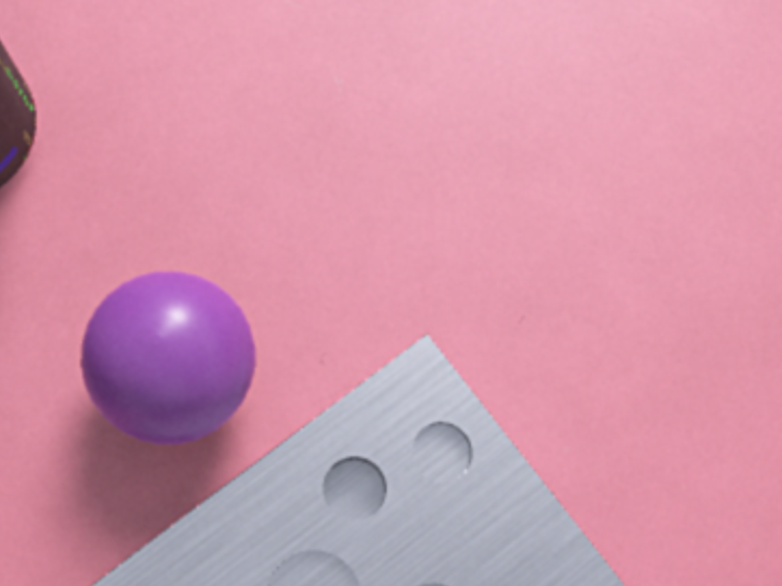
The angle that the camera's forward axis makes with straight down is 14°.
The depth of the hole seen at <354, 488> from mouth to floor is 1.5 cm.
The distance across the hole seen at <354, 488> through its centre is 2.5 cm.
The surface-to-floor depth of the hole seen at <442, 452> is 0.6 cm.
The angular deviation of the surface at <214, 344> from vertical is 52°.
